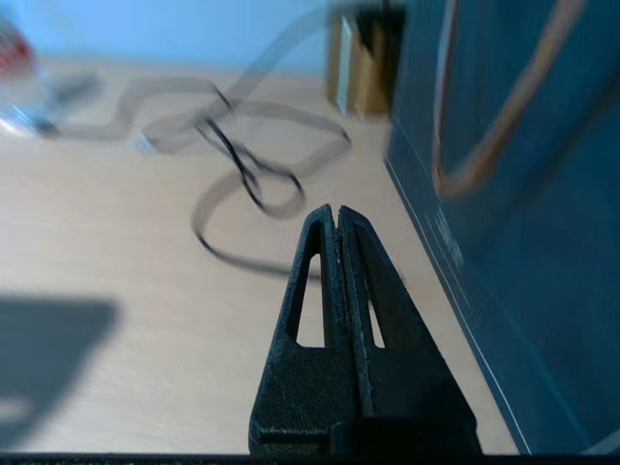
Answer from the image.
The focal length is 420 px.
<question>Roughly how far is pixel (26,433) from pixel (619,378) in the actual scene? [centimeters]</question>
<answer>Going straight from pixel (26,433) to pixel (619,378) covers 30.6cm.</answer>
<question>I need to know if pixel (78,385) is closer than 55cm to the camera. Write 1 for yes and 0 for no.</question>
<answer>1</answer>
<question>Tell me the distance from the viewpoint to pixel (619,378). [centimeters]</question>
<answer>Looking through the camera, pixel (619,378) is about 16.5cm away.</answer>
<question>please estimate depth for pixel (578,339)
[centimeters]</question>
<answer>The distance between the lens and pixel (578,339) is 18.4cm.</answer>
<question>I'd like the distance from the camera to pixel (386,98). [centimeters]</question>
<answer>The range from the camera to pixel (386,98) is 47.9cm.</answer>
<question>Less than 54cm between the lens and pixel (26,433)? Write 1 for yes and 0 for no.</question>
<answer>1</answer>
